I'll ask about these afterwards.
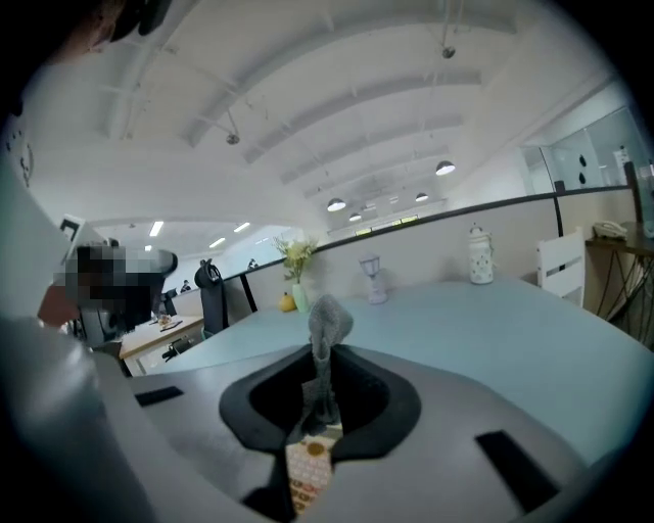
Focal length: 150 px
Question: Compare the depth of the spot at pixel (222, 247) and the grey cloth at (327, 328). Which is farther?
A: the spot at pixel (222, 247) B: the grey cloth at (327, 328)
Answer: A

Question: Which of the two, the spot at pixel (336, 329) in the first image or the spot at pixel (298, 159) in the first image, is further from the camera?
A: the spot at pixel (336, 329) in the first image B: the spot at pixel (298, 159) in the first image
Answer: B

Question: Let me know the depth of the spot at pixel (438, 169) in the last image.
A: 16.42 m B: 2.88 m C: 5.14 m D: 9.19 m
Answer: B

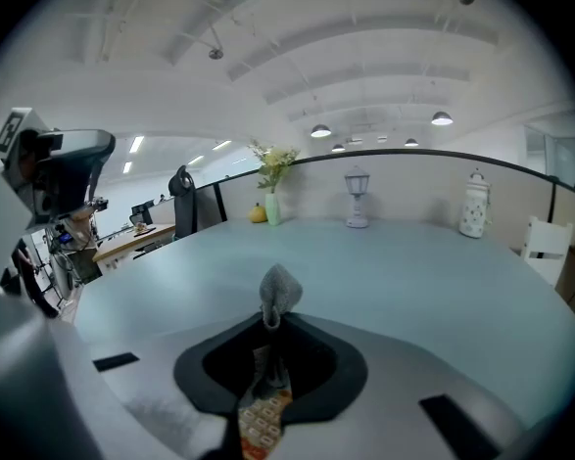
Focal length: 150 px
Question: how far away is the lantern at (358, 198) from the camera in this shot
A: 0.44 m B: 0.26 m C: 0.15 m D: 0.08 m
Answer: A

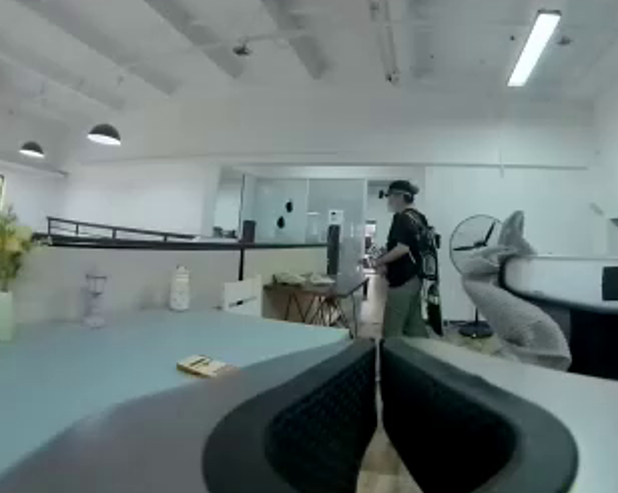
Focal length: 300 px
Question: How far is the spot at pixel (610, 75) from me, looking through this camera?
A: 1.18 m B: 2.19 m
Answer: B

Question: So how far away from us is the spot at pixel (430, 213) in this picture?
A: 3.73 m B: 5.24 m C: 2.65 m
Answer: A

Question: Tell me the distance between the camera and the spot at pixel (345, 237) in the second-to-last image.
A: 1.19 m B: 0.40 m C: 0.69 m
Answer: B

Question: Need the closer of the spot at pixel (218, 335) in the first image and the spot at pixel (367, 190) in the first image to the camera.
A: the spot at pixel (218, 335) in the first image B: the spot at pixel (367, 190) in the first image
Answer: A

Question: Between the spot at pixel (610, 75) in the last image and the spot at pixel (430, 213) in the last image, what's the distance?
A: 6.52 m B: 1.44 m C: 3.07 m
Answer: C

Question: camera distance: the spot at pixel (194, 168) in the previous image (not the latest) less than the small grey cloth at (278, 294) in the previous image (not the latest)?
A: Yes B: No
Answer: B

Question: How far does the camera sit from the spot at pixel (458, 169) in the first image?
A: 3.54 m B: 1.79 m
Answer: A

